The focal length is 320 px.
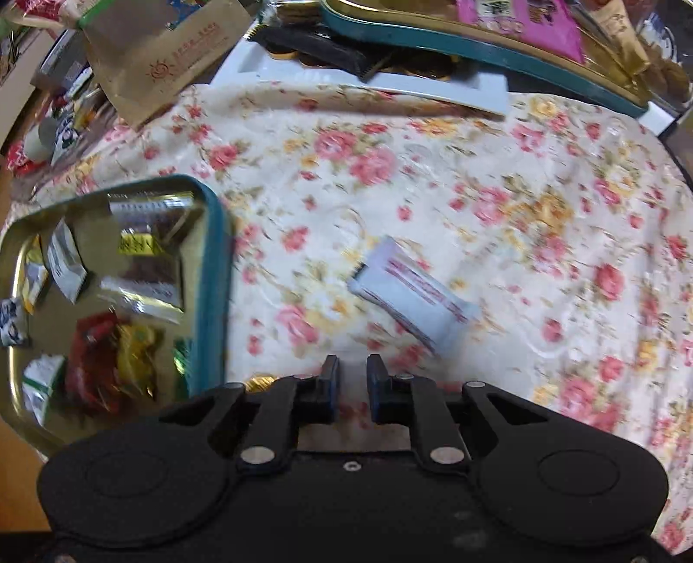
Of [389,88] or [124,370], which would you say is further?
[389,88]

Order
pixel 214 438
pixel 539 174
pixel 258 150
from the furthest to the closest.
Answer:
pixel 258 150 → pixel 539 174 → pixel 214 438

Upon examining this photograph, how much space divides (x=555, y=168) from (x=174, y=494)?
0.238 m

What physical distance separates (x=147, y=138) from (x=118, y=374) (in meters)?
0.172

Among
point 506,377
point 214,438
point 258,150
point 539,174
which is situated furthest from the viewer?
point 258,150

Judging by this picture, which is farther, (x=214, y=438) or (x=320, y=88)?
(x=320, y=88)

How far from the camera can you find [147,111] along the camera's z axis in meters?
0.212

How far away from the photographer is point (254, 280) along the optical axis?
181 mm

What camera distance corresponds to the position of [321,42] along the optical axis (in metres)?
0.186

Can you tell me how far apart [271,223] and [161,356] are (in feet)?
0.360

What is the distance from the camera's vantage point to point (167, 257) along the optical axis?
17.3 centimetres

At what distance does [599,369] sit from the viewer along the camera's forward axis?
148 millimetres

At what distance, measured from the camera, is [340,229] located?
0.181 meters

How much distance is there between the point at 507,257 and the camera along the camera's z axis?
0.169 m

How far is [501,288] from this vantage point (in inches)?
6.56

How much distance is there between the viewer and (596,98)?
0.168m

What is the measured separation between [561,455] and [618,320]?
0.158 meters

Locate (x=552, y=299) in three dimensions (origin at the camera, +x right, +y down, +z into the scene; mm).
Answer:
(113, 8, 160)

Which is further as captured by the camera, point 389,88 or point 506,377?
point 389,88

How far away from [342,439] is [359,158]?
0.163 meters

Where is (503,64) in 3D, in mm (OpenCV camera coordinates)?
(104, -155, 170)

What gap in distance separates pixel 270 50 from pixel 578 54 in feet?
0.828

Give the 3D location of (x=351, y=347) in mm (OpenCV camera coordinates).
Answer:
(-1, 33, 168)
